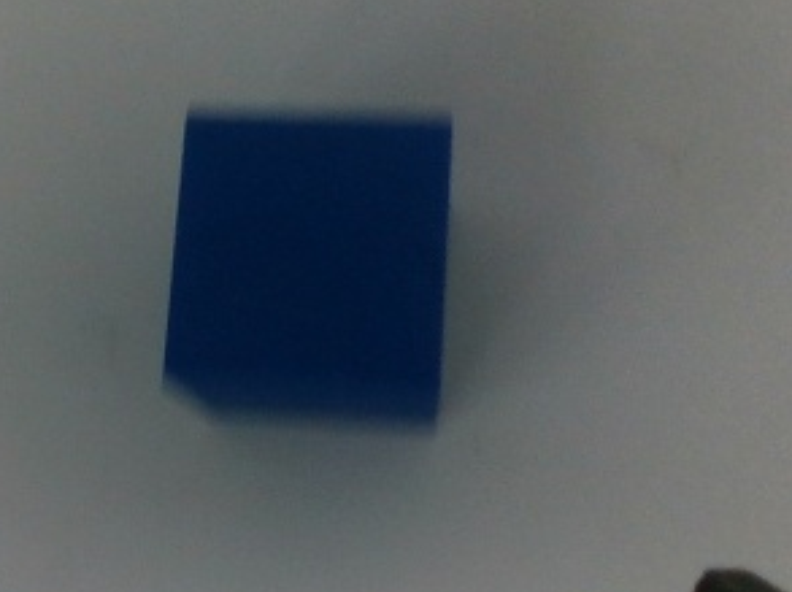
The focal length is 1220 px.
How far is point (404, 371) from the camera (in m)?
0.214
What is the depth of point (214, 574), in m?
0.262
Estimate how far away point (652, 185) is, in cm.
26.5
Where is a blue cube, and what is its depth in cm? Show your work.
Position in the image: (314, 263)
Edges: (173, 255), (445, 273)
Size in the image = sqrt((445 - 173)^2 + (273 - 255)^2) = 273 px
Physical size: about 4.9 cm
Depth = focal length * physical size / size in the image = 1220 * 4.9 / 273 = 21.9 cm
